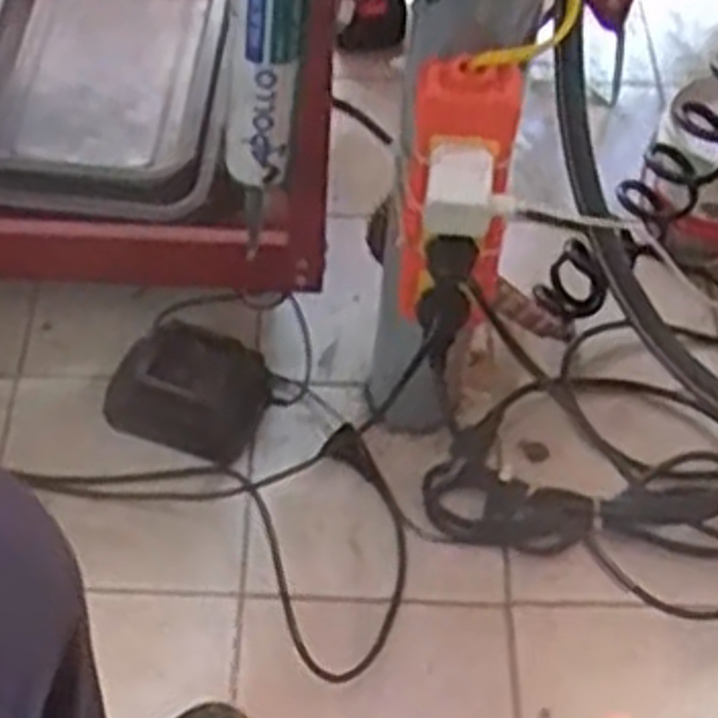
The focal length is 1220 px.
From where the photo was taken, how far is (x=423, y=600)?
0.889 metres

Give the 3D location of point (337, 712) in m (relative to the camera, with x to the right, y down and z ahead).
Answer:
(-0.015, 0.242, 0.827)

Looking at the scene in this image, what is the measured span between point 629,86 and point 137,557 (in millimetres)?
670

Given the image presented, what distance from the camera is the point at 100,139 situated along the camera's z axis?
104.8 centimetres

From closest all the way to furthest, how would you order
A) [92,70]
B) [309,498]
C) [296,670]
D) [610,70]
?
1. [296,670]
2. [309,498]
3. [92,70]
4. [610,70]

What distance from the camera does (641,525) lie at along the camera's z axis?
0.927 metres

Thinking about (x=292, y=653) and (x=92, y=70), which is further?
(x=92, y=70)

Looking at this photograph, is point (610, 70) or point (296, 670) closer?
point (296, 670)

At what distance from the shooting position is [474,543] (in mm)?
919

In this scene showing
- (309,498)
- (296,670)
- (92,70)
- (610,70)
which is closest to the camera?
(296,670)

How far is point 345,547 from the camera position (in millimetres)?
916

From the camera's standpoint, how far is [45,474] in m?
0.930

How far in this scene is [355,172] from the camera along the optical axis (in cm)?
115.4

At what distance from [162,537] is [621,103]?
0.628 m

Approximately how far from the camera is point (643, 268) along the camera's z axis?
1011 millimetres

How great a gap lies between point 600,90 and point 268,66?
1.742 ft

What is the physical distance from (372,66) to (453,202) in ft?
1.881

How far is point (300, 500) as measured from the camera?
93.5 cm

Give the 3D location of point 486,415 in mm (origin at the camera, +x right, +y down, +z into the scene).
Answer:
(101, 45, 970)

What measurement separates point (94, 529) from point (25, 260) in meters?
0.242

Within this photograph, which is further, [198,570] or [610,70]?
[610,70]

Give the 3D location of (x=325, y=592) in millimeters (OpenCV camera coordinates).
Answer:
(-25, 172, 889)

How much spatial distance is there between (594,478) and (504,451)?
71 millimetres
